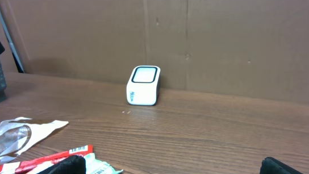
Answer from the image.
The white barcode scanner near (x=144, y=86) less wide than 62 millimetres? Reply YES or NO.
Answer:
NO
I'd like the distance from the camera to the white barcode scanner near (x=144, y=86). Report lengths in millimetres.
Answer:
535 millimetres
